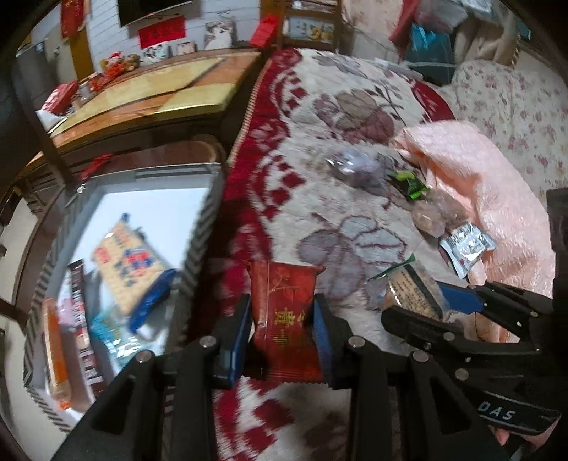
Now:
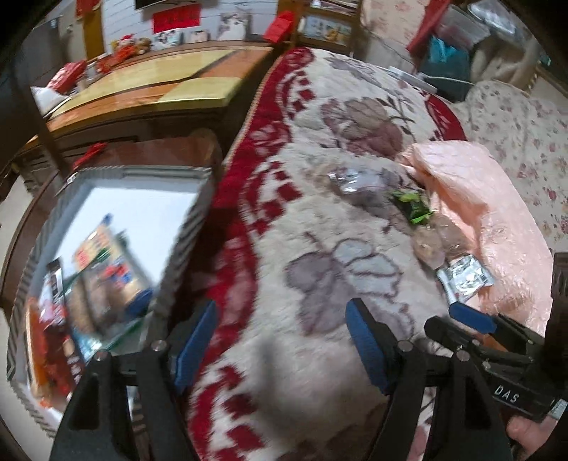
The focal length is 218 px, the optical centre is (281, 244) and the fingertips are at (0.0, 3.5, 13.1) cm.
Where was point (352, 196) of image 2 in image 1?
[351, 178]
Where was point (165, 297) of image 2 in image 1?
[189, 278]
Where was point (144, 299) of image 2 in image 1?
[167, 279]
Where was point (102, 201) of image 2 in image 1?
[115, 204]
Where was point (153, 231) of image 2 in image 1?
[170, 223]
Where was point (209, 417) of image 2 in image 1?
[235, 396]
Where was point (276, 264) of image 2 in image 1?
[288, 243]
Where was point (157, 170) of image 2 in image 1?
[168, 169]
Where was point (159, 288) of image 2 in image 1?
[182, 267]
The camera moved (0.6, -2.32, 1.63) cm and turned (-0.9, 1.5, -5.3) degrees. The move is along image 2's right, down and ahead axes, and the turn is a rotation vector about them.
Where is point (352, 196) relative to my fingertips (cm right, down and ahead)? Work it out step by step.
In image 1: (351, 178)
Lens distortion: small
Corrected for the turn = (351, 178) rotated by (0.9, -1.5, 5.3) degrees = (351, 181)
Shift in y = 181 - 196 = -15 px
Pixels from centre = 181 - 244 = -63 px
Depth = (focal length * move down - pixels from centre * move ahead) / shift = (218 * (-2.32) - (-63) * 1.63) / (-15) = (-505.76 - (-102.69)) / (-15) = -403.07 / (-15) = 26.9 cm
Right of the camera: about 9.3 cm
Down from the camera: about -6.3 cm
From the fingertips = (right, down, depth) - fingertips = (9.3, -6.3, 26.9) - (0.0, 3.5, 13.1) = (9.3, -9.8, 13.8) cm
If I closed now, would that point be between the fingertips? no
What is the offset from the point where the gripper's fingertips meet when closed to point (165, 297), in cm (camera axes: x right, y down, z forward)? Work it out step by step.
In image 1: (189, 278)
Lens distortion: too large to triangulate
Depth: about 14.6 cm
Right of the camera: about -8.8 cm
Down from the camera: about 4.0 cm
From the fingertips = (right, down, depth) - fingertips = (-8.8, 4.0, 14.6) - (0.0, 3.5, 13.1) = (-8.8, 0.5, 1.5) cm
If I closed now, would that point be between the fingertips? no
